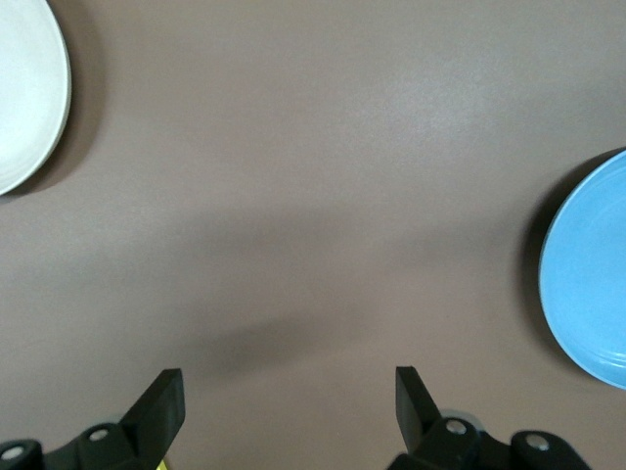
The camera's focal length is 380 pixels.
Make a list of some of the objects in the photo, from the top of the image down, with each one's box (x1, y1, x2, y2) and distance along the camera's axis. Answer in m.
- white plate: [0, 0, 70, 194], 0.291 m
- blue plate: [539, 152, 626, 389], 0.298 m

